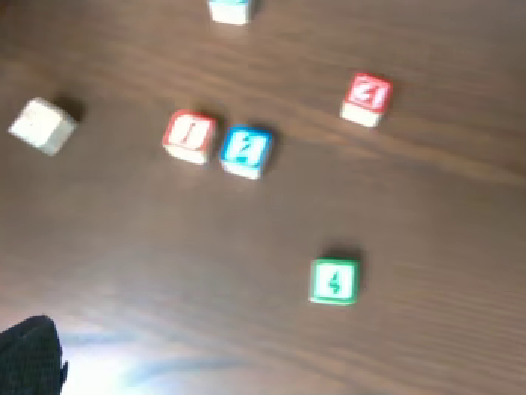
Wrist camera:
Is the left half of the image free of the wooden cube at (43, 127)? Format: JSON
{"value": "no"}

Turn this picture upside down. Is the blue-faced cube at (244, 155) then on the right or left of the white-and-green cube at (334, 276)? Format: JSON
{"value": "right"}

If a sideways scanning beam hits the blue-faced cube at (244, 155) after the wooden cube at (43, 127), is it travelling toward the left or right? Format: JSON
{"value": "right"}

